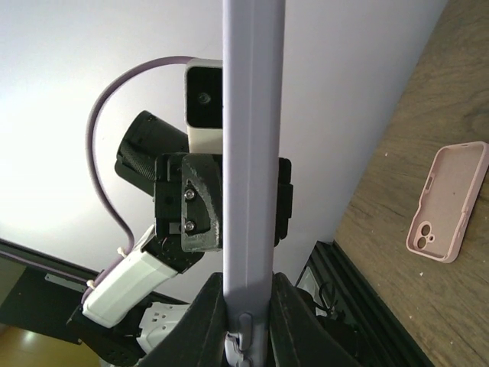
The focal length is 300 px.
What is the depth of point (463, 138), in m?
0.39
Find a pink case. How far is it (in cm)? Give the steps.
Location: (448, 200)
Opposite edges: (428, 257), (467, 143)
Size in pixels = √((467 - 428)² + (257 - 143)²) = 120 px
Physical size ≈ 15.3 cm
Distance = focal length · physical size / size in pixels = 300 · 15.3 / 120 = 38.2 cm
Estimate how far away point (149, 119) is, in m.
0.28
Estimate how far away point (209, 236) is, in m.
0.16
